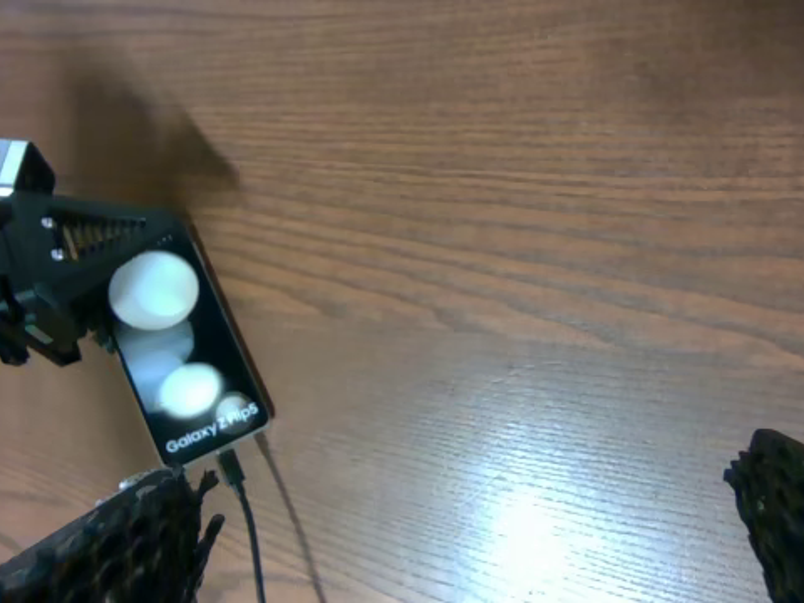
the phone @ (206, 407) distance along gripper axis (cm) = 21
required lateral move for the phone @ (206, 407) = left
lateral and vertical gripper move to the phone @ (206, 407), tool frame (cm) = 16 left, 14 down
